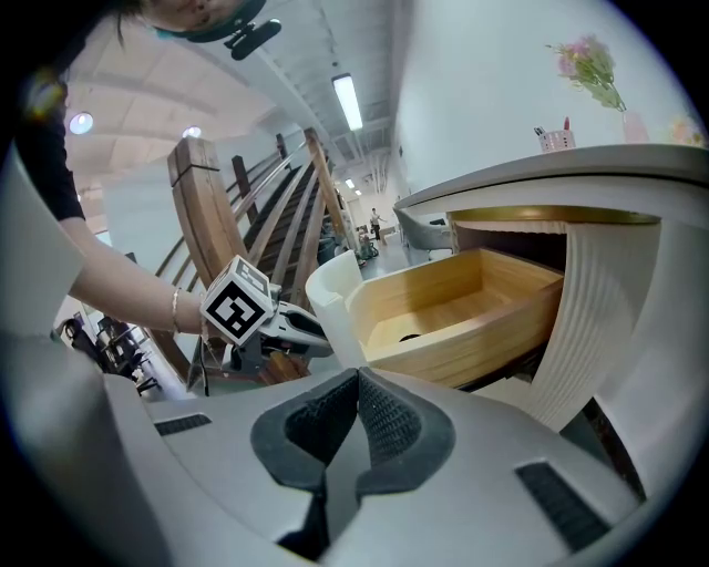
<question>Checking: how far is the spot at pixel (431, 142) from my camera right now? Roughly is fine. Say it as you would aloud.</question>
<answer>One hundred twenty centimetres.</answer>
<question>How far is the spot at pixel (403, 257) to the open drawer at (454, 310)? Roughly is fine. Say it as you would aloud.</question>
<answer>Two hundred seventy-two centimetres.</answer>
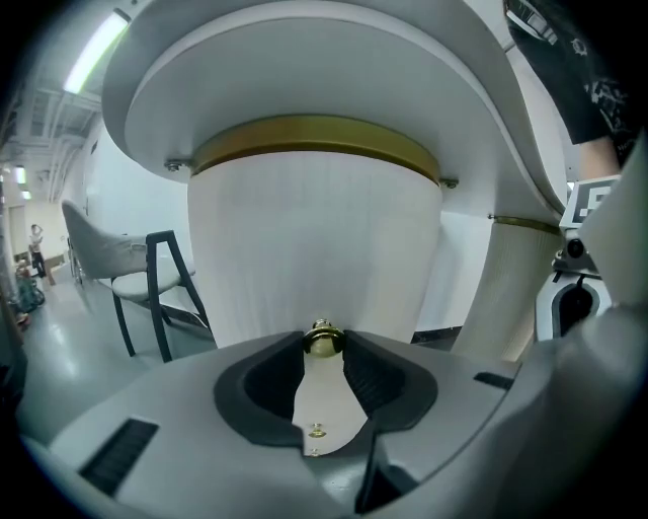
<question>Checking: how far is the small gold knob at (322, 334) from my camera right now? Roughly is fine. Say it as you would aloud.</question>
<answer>Ten centimetres.</answer>
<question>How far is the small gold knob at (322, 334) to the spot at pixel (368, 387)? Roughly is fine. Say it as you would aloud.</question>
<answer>Four centimetres.</answer>
